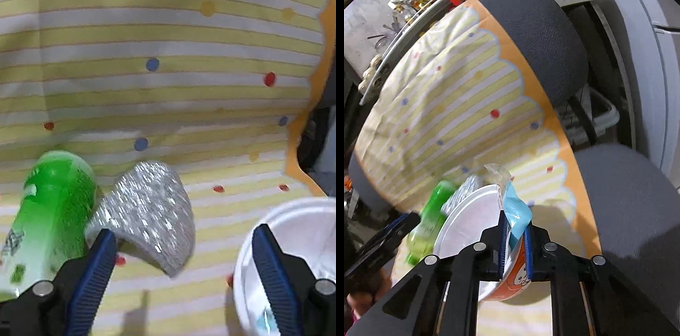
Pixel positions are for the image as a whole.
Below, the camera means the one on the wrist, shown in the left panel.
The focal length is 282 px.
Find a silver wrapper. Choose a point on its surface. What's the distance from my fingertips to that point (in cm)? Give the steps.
Where the fingertips would meet: at (184, 238), depth: about 13.1 cm
Silver wrapper: at (150, 218), depth: about 21.4 cm
Forward = object depth - fingertip depth = 21.4 - 13.1 = 8.3 cm
Right of the fingertips: about -2.6 cm
Down from the fingertips: about 0.6 cm
Distance = sqrt(forward^2 + right^2 + down^2) = sqrt(8.3^2 + (-2.6)^2 + 0.6^2) = 8.7 cm
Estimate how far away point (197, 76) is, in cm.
23.7
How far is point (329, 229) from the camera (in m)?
0.20
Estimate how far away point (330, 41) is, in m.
0.26
